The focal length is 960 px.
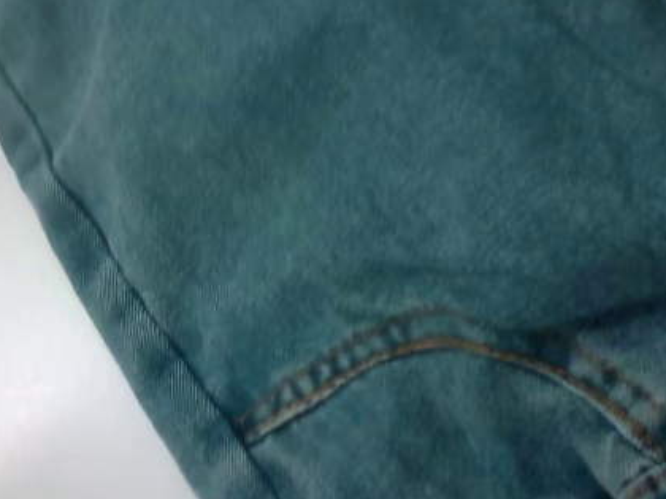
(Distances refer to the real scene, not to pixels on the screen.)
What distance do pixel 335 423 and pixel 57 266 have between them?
0.370 ft

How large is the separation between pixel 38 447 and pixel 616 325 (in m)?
0.178

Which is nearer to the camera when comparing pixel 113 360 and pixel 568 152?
pixel 568 152

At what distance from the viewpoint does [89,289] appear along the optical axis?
29.6 cm

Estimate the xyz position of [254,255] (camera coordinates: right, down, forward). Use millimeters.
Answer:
(-22, 2, 272)

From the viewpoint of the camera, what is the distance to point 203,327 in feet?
0.904

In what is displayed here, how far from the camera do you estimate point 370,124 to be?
10.38 inches

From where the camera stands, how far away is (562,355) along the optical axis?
0.765ft

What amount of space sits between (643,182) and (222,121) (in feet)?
0.395

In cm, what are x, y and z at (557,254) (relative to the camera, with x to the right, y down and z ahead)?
(5.3, 0.1, 23.3)

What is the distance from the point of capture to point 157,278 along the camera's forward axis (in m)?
0.285

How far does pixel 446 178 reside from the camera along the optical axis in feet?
0.824

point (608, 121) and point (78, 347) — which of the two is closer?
point (608, 121)

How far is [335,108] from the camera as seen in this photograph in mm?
269

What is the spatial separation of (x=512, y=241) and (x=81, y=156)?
144 mm

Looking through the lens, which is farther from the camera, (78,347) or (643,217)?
(78,347)

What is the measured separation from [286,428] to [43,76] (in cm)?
15.0

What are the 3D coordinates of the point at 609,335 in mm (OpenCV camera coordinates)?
(65, 20, 230)

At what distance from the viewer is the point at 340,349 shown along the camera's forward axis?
0.844 feet

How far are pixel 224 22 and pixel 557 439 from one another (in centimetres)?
15.5

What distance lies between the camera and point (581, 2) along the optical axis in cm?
24.6
